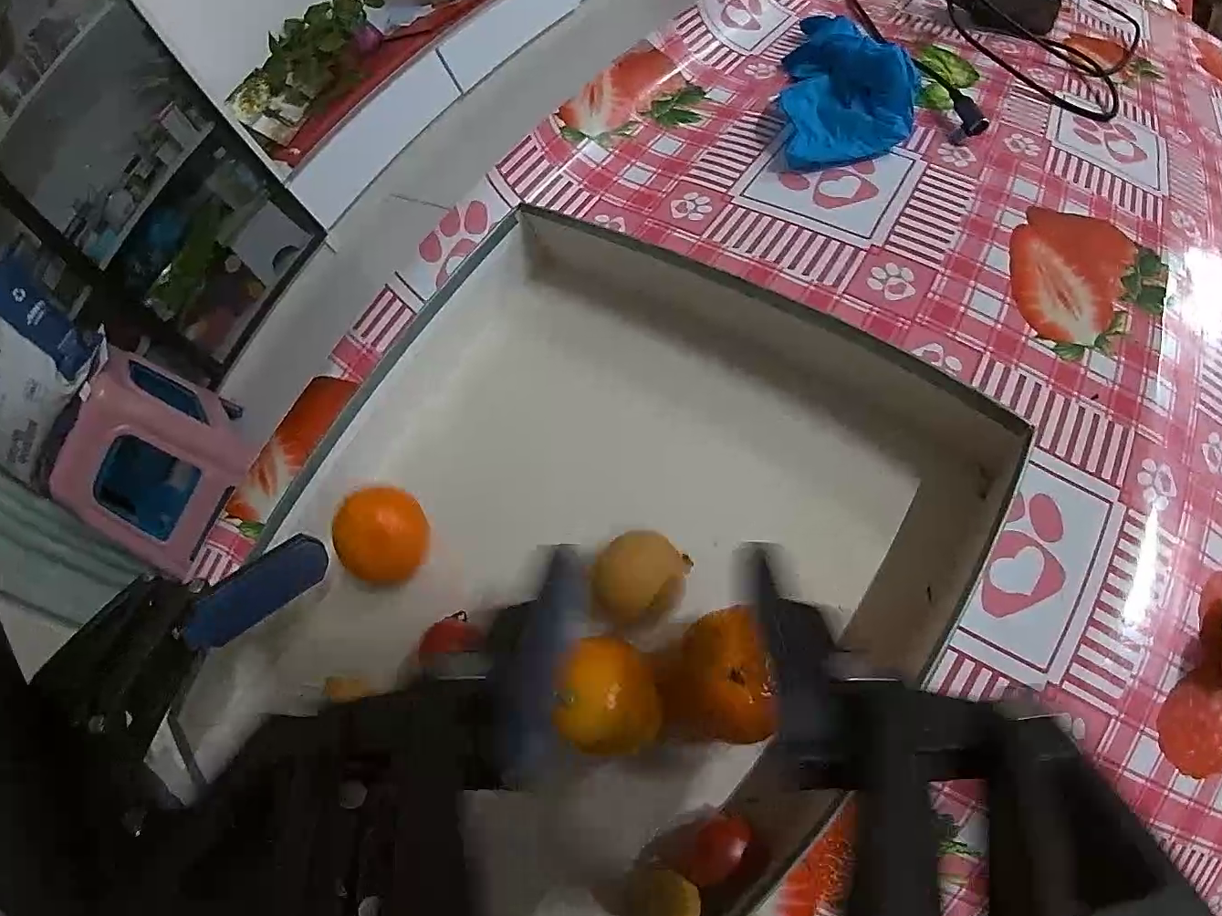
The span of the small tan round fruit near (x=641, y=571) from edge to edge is 0.03m.
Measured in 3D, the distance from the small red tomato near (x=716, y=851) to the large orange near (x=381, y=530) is 0.14m.
